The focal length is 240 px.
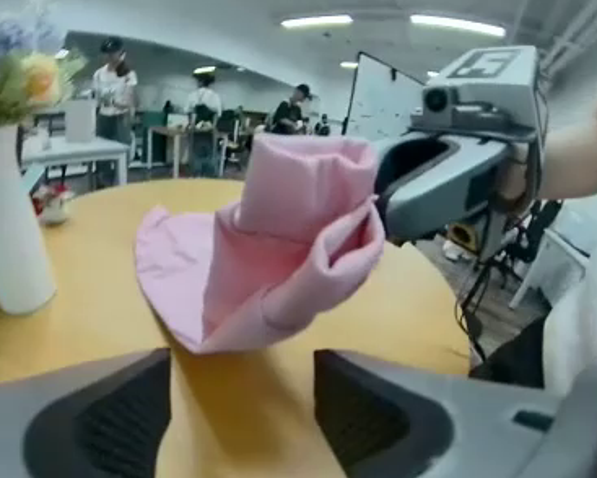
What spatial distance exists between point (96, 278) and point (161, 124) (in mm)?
4212

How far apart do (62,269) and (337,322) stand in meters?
0.450

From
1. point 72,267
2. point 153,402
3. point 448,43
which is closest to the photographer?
point 153,402

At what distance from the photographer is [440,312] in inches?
16.20

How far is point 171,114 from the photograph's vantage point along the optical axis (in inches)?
134.34

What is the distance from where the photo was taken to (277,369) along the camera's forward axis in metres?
0.258

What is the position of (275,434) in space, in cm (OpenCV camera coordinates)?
(-1.4, 18.1, 19.2)

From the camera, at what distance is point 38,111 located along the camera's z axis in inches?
6.18

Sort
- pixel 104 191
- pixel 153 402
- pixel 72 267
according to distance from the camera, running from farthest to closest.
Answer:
1. pixel 104 191
2. pixel 72 267
3. pixel 153 402

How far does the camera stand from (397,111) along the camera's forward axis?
86.16 inches

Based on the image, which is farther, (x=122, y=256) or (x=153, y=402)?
(x=122, y=256)

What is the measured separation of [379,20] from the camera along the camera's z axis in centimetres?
359.2

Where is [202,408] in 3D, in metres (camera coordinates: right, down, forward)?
(-0.085, 0.165, 0.195)

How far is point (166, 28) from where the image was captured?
105.84 inches

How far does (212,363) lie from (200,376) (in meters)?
0.020

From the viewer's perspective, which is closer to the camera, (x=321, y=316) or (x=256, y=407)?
(x=256, y=407)

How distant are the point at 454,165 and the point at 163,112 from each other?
454.3 cm

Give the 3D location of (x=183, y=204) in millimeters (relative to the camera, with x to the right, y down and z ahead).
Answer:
(-321, -99, 629)

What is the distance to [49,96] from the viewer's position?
0.150 metres

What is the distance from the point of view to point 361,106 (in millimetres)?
1979

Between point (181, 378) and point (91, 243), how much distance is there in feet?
1.147

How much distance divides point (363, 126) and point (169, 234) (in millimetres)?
2093
